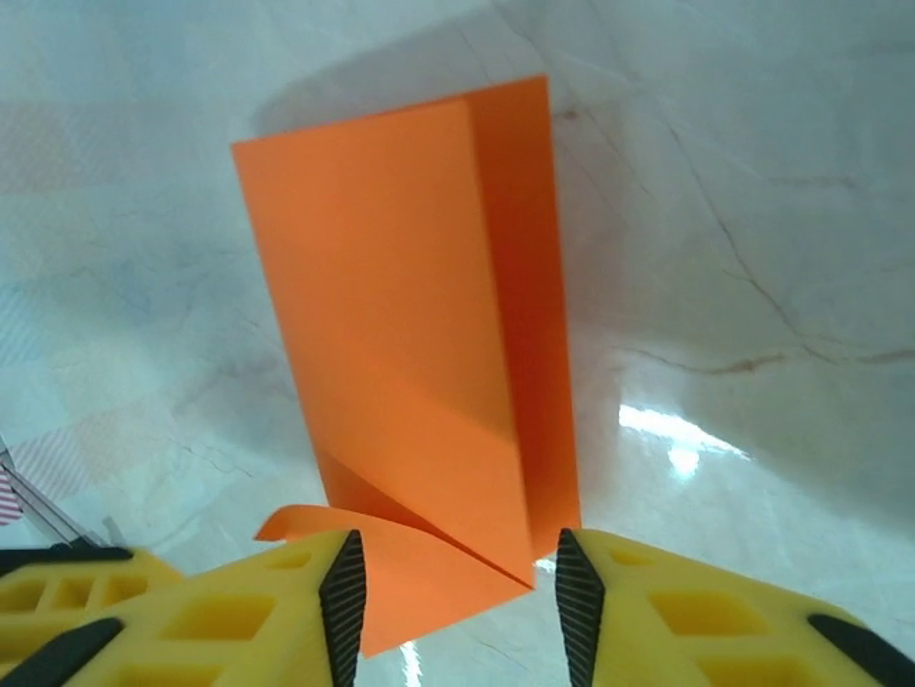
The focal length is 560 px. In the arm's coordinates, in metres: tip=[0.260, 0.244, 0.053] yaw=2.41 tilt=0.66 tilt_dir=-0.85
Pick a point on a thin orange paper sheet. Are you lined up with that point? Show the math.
Thin orange paper sheet: at (405, 222)
Going straight down, the gripper lands at: (573, 449)
Error right in the picture: about -0.034 m
Error up in the picture: about 0.049 m
Picture right, in the arm's axes = (cos(yaw), sin(yaw)) = (cos(2.41), sin(2.41)) = (-0.744, 0.668)
Picture up, in the arm's axes = (-sin(yaw), cos(yaw)) = (-0.668, -0.744)
Move = error right * picture right + error up * picture up = -0.034 * (-0.744, 0.668) + 0.049 * (-0.668, -0.744) = (-0.007, -0.059) m
Target = tip + move = (0.260, 0.244) + (-0.007, -0.059) = (0.253, 0.185) m
Distance to move = sqrt((-0.007)^2 + (-0.059)^2) = 0.059 m
Lined up (within 0.02 m)? 0.059 >= 0.02, so no
